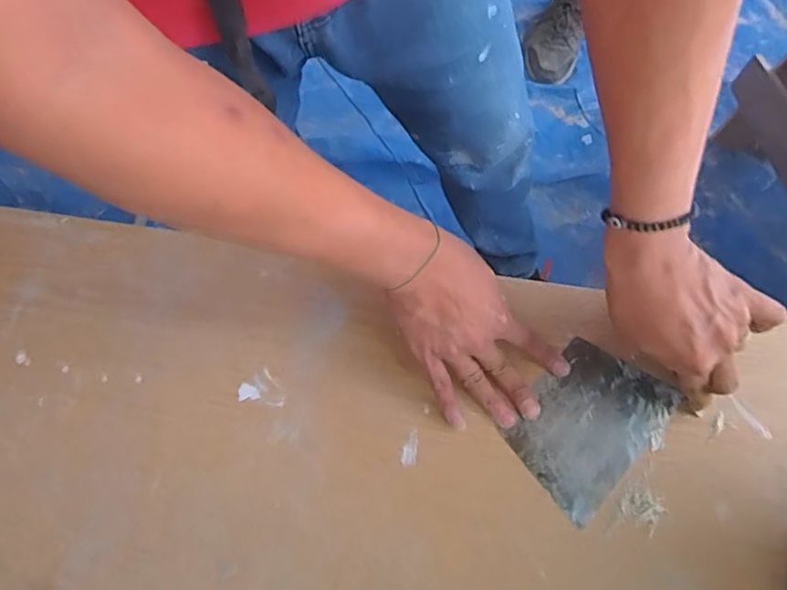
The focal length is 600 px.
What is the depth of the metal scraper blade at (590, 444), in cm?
50.1
